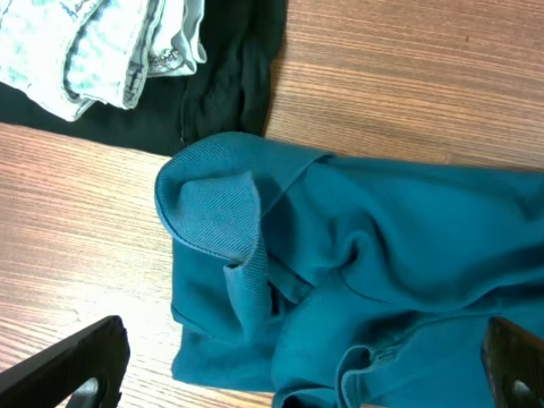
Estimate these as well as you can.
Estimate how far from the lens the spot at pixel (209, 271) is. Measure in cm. Somewhere near 27.4 centimetres.
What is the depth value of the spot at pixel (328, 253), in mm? Roughly 260 millimetres from the viewpoint.
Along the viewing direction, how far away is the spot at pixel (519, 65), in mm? Its depth is about 242 millimetres.
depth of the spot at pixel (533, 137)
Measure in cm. Its depth is about 24.8 centimetres.
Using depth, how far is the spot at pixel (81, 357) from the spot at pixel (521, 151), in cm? About 28.9 centimetres apart.
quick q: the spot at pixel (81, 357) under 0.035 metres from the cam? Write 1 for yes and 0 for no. 0
